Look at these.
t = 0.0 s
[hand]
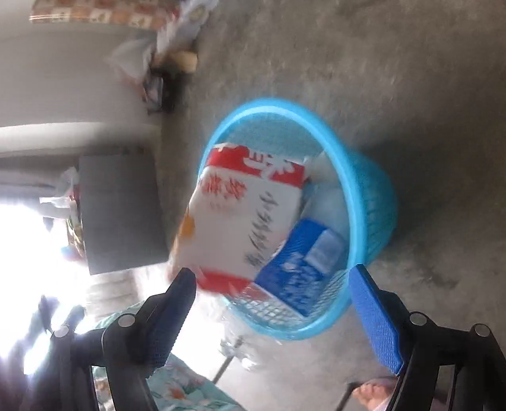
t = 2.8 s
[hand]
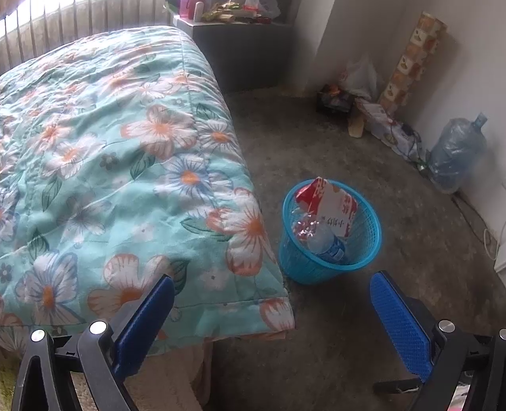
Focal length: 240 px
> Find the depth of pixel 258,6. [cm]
101.0cm
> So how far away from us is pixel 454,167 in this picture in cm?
94.7cm
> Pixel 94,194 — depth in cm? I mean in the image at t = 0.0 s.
99.4cm
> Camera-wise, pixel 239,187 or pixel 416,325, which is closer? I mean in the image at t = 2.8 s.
pixel 416,325
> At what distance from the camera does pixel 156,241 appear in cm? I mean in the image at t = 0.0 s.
114.2cm
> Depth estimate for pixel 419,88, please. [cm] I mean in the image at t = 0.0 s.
29.7cm
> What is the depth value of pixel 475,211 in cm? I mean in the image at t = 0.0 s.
24.5cm
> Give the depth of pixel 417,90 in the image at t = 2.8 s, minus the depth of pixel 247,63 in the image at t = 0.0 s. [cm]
53.6cm
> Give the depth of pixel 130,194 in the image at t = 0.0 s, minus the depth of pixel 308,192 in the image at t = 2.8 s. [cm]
54.5cm
